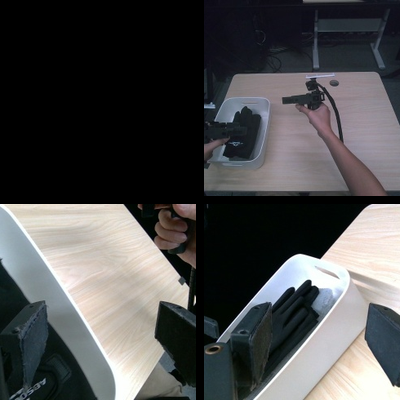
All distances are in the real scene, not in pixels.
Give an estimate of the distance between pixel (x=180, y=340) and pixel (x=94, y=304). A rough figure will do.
My estimate is 270 millimeters.
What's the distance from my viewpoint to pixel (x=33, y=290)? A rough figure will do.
It's 229 millimeters away.
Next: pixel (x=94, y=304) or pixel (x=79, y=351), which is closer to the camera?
Pixel (x=79, y=351) is closest.
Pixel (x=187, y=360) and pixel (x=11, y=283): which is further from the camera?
Pixel (x=11, y=283).
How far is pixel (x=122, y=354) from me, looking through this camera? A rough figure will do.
Roughly 331 millimeters.
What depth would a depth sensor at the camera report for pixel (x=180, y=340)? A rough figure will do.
It's 83 millimeters away.
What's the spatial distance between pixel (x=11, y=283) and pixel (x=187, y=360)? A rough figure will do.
It comes to 161 millimeters.
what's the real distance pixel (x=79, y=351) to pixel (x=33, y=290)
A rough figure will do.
About 100 millimeters, straight-line.
